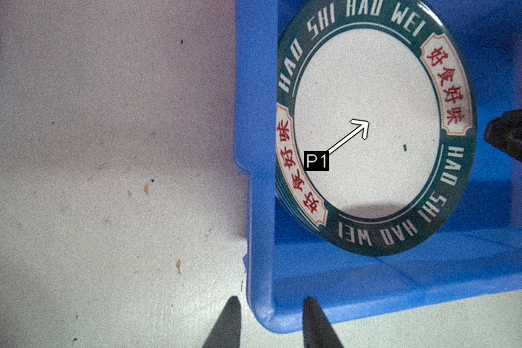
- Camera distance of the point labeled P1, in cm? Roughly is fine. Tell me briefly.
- Around 21 centimetres.
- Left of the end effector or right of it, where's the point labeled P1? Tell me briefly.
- From what I can see, right.
